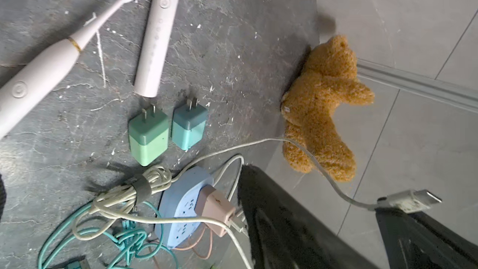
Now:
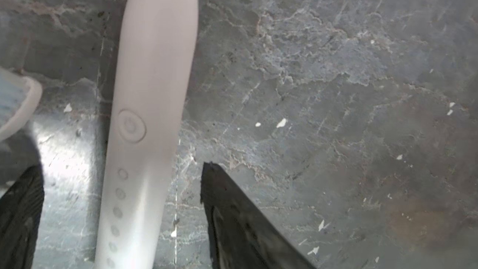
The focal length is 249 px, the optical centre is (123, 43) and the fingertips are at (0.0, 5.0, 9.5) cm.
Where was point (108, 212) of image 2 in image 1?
[152, 37]
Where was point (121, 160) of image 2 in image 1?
[160, 16]
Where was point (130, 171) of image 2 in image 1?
[162, 21]
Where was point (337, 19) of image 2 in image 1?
out of view
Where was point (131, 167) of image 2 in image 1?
[164, 18]
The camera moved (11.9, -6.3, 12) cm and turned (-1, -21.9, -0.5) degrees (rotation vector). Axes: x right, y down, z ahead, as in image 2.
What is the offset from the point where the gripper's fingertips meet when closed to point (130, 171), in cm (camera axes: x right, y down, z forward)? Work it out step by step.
Match in image 1: (162, 21)
Lens distortion: small
Without the rotation = (162, 21) rotated by (1, 21.9, 0.5) degrees = (272, 14)
Parallax in y = 14 - 171 = -157 px
Pixels from centre = 14 - 43 = -29 px
Depth = (focal length * move down - pixels from centre * move ahead) / parallax = (249 * (-6.3) - (-29) * 12) / (-157) = (-1568.7 - (-348)) / (-157) = -1220.7 / (-157) = 7.8 cm
Right of the camera ~ 0.2 cm
Down from the camera ~ 3.7 cm
From the fingertips = (right, down, depth) - fingertips = (0.2, 3.7, 7.8) - (0.0, 5.0, 9.5) = (0.2, -1.3, -1.7) cm
Is that point where the fingertips would close? no
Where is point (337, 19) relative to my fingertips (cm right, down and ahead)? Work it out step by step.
Match in image 1: out of view, so can't triangulate
Depth ~ 12.1 cm
Right of the camera = (x - centre x) * depth / focal length = (337 - 123) * 12.1 / 249 = 10.4 cm
Down from the camera = (y - centre y) * depth / focal length = (19 - 43) * 12.1 / 249 = -1.2 cm
From the fingertips = (right, down, depth) - fingertips = (10.4, -1.2, 12.1) - (0.0, 5.0, 9.5) = (10.4, -6.2, 2.6) cm
Is that point where the fingertips would close? no
